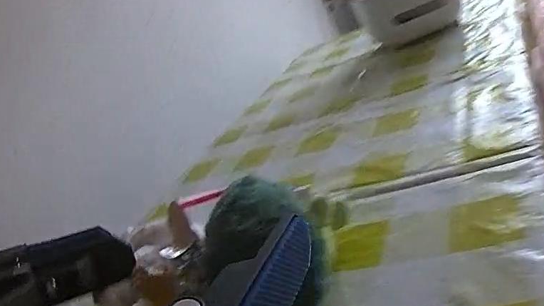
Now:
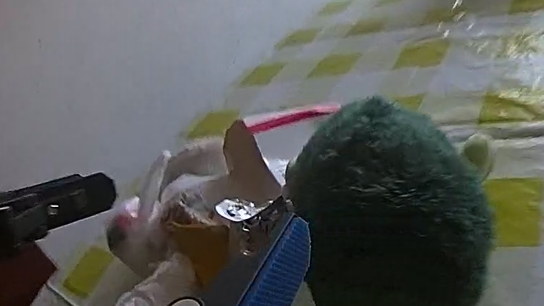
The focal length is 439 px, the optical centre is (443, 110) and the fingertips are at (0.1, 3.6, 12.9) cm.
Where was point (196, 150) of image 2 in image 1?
[151, 228]
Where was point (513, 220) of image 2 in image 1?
[364, 251]
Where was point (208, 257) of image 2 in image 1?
[162, 296]
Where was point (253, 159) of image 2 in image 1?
[185, 227]
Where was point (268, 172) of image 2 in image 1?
[194, 234]
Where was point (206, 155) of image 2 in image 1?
[158, 231]
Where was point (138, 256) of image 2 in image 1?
out of view
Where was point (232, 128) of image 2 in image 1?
[170, 208]
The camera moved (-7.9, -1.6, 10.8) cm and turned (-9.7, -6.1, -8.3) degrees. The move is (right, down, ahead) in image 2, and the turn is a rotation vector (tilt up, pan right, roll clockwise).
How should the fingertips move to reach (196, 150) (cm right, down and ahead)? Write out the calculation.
In image 1: (151, 228)
Lens distortion: too large to triangulate
Estimated depth ≈ 29.5 cm
Right of the camera ≈ -18.8 cm
Down from the camera ≈ 3.0 cm
From the fingertips = (right, down, depth) - fingertips = (-18.8, 3.0, 29.5) - (0.1, 3.6, 12.9) = (-18.9, -0.6, 16.6) cm
Between the fingers? no
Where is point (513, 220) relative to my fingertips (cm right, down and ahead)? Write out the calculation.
In image 1: (364, 251)
Lens distortion: too large to triangulate
Estimated depth ≈ 24.3 cm
Right of the camera ≈ 4.0 cm
Down from the camera ≈ 6.3 cm
From the fingertips = (right, down, depth) - fingertips = (4.0, 6.3, 24.3) - (0.1, 3.6, 12.9) = (3.9, 2.7, 11.4) cm
Between the fingers? no
